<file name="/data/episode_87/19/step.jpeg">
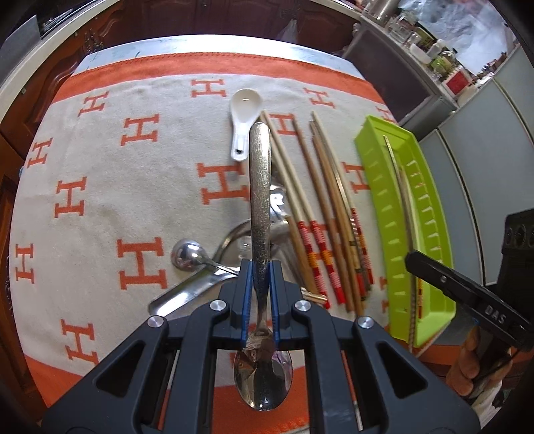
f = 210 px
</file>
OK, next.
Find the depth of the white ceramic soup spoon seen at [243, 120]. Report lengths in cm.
22.4 centimeters
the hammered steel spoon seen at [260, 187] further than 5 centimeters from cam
yes
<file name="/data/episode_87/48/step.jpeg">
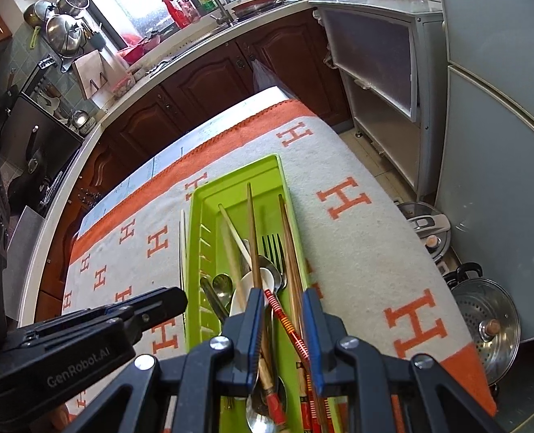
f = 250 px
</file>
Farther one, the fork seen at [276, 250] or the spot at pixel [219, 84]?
the spot at pixel [219, 84]
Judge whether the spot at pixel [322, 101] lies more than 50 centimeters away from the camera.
yes
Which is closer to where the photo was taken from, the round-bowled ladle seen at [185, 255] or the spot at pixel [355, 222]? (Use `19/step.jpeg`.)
the round-bowled ladle seen at [185, 255]
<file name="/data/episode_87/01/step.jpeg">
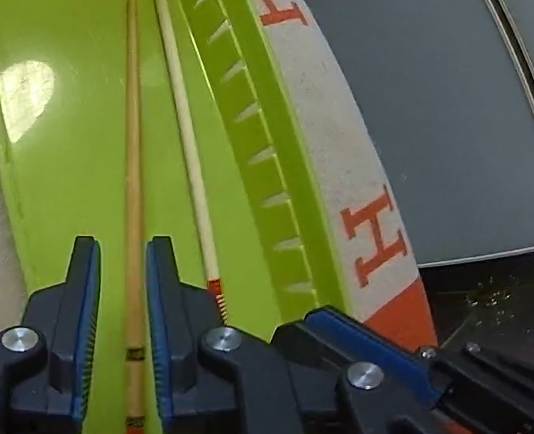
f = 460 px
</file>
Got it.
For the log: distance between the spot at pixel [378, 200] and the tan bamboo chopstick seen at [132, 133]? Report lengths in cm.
15.2 centimeters
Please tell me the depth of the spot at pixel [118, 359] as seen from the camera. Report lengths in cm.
18.1 centimeters
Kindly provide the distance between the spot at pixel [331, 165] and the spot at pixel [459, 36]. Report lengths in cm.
37.5 centimeters
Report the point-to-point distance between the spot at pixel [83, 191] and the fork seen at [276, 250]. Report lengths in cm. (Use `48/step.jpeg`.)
85.6 centimeters
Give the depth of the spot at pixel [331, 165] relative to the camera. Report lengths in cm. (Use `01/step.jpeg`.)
25.6 centimeters
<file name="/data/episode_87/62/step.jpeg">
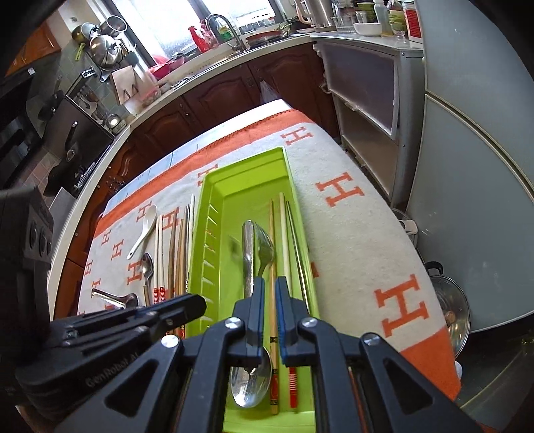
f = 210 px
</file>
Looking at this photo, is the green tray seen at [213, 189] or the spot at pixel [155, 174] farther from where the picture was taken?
the spot at pixel [155, 174]
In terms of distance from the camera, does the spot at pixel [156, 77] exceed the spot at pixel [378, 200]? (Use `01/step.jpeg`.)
no
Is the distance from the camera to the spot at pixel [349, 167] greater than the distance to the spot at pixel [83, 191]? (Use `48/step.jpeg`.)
no
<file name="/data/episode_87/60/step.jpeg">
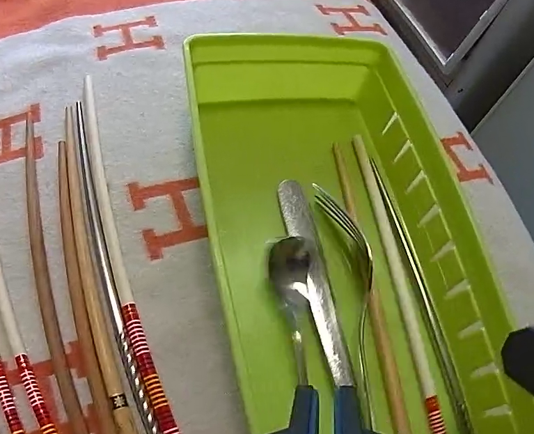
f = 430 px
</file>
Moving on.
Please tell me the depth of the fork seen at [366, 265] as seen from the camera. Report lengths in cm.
20.3 centimeters
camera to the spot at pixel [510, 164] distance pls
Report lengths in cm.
61.5 centimeters
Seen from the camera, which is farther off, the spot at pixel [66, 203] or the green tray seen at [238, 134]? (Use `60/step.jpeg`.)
the green tray seen at [238, 134]
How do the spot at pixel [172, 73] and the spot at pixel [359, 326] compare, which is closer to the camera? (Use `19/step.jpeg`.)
the spot at pixel [359, 326]
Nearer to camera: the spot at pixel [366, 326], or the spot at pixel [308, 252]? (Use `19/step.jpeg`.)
the spot at pixel [366, 326]
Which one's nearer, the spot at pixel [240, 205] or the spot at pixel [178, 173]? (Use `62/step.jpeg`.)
the spot at pixel [240, 205]
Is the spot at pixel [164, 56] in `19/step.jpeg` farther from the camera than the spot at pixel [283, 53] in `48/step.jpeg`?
no
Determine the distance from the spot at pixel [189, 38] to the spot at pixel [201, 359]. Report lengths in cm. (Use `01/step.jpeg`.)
17.7 centimeters
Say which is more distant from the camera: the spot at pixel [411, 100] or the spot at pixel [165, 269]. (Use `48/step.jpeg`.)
the spot at pixel [411, 100]
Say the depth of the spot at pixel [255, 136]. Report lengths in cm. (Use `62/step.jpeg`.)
36.9 centimeters
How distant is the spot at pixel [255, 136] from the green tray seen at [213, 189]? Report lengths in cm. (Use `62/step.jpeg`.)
16.3 centimeters
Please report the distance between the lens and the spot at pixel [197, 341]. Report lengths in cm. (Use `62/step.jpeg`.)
7.1 centimeters
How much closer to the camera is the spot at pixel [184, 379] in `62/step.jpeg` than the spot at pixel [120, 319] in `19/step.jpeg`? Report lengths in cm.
6.8 centimeters
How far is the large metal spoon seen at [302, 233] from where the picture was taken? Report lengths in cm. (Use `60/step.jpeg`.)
20.6 centimeters
